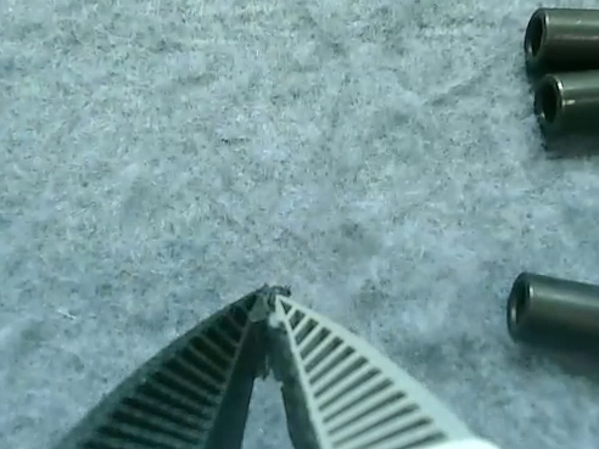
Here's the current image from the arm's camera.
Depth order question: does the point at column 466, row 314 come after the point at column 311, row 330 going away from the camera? Yep
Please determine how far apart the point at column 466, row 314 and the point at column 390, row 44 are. My estimate is 8.9 cm.
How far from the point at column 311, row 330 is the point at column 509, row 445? I'd say 7.3 cm.
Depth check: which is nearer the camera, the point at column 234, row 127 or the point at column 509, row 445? The point at column 509, row 445 is closer.
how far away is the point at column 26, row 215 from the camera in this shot 17.0 cm.
